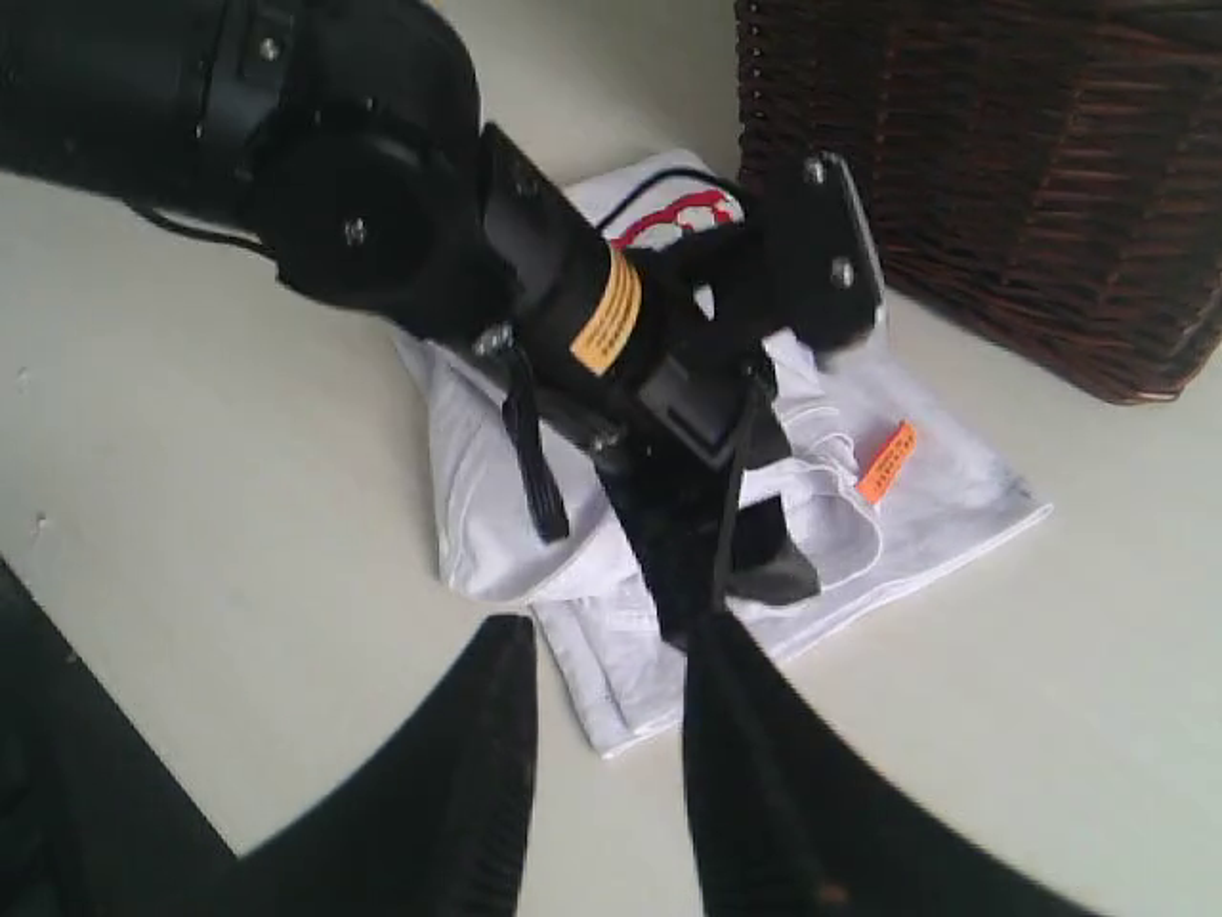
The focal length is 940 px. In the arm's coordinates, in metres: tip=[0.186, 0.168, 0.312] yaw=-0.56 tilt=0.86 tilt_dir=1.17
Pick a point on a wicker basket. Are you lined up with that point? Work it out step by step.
Wicker basket: at (1033, 144)
Where the gripper would land if it went straight down: (736, 856)
Gap right in the image ≈ 0.154 m
Gap up in the image ≈ 0.285 m
Image right, in the arm's axes = (cos(yaw), sin(yaw)) = (cos(-0.56), sin(-0.56)) = (0.847, -0.531)
Image up, in the arm's axes = (-sin(yaw), cos(yaw)) = (0.531, 0.847)
Move = gap right * image right + gap up * image up = 0.154 * (0.847, -0.531) + 0.285 * (0.531, 0.847) = (0.282, 0.160) m
Goal = tip + move = (0.186, 0.168) + (0.282, 0.160) = (0.468, 0.328) m
Distance to move = sqrt(0.282^2 + 0.160^2) = 0.324 m
Lined up (within 0.02 m)? 0.324 >= 0.02, so no
